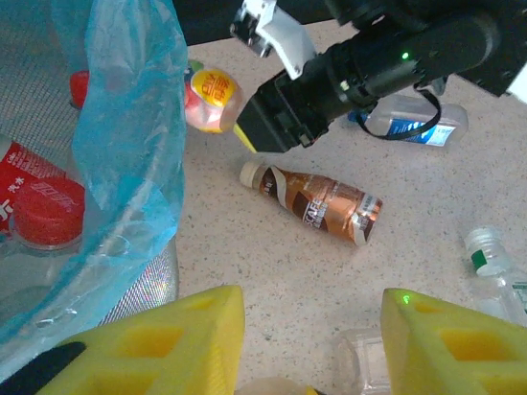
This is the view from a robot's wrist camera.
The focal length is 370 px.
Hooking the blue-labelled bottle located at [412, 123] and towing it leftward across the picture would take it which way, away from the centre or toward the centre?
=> toward the centre
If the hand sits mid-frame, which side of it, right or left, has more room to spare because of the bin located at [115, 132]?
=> right
